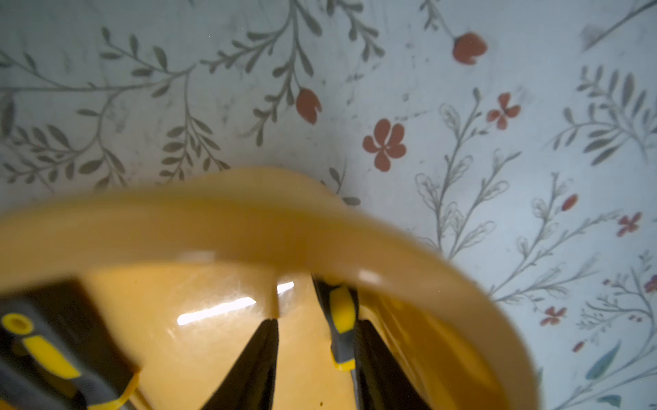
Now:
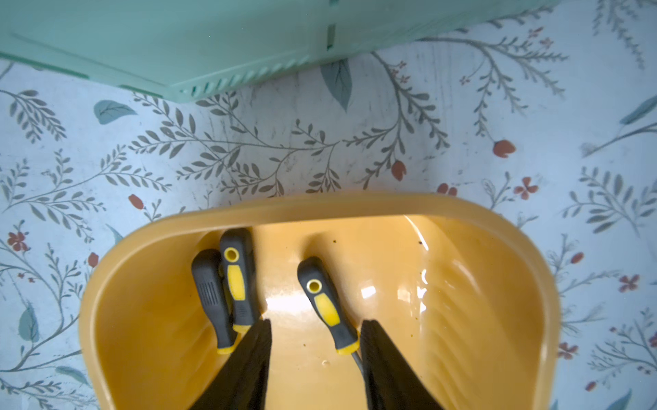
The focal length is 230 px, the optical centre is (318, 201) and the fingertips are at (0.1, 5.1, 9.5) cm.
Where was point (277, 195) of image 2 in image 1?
[113, 176]
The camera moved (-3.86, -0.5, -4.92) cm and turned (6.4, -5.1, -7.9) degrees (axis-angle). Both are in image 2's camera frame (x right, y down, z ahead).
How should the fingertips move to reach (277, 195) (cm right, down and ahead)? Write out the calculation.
Same point in image 1: (113, 176)
Lens distortion: small
With the camera's turn undone = (113, 176) rotated by (-6.4, 5.1, 7.9) degrees = (152, 178)
Parallax in x = 152 - 277 = -125 px
Pixels from centre = 152 - 318 = -166 px
Depth = (focal length * move right - pixels from centre * move ahead) / parallax = (230 * (-3.86) - (-166) * (-4.92)) / (-125) = (-887.8 - 816.72) / (-125) = -1704.52 / (-125) = 13.6 cm
Right of the camera = (x - centre x) * depth / focal length = (277 - 318) * 13.6 / 230 = -2.4 cm
Down from the camera = (y - centre y) * depth / focal length = (195 - 201) * 13.6 / 230 = -0.4 cm
Offset = (right, down, depth) - fingertips = (-2.4, -0.4, 13.6) - (0.1, 5.1, 9.5) = (-2.5, -5.5, 4.1) cm
Between the fingers? no
